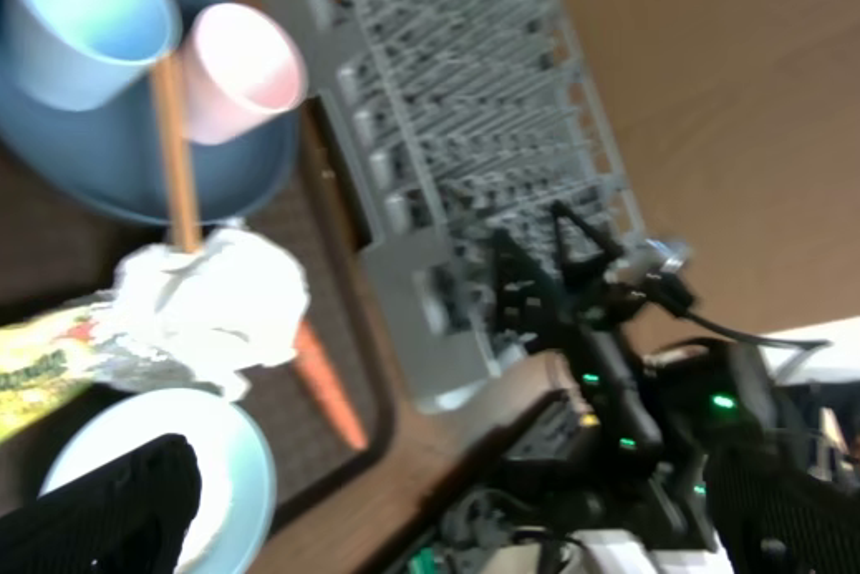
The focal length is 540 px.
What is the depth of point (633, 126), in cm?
92.7
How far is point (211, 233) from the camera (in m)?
0.356
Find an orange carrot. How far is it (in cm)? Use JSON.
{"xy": [317, 369], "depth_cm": 41.0}
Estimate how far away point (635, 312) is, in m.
0.397
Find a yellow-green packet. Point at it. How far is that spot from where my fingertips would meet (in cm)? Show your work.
Where the fingertips would meet: pixel (446, 467), depth ≈ 9.5 cm
Yellow-green packet: pixel (14, 369), depth ≈ 27.3 cm
Forward = object depth - fingertip depth = 27.3 - 9.5 = 17.8 cm
Right of the fingertips ≈ -22.3 cm
Down from the fingertips ≈ 1.4 cm
Straight-line distance = √(forward² + right² + down²) = √(17.8² + (-22.3)² + 1.4²) = 28.6 cm
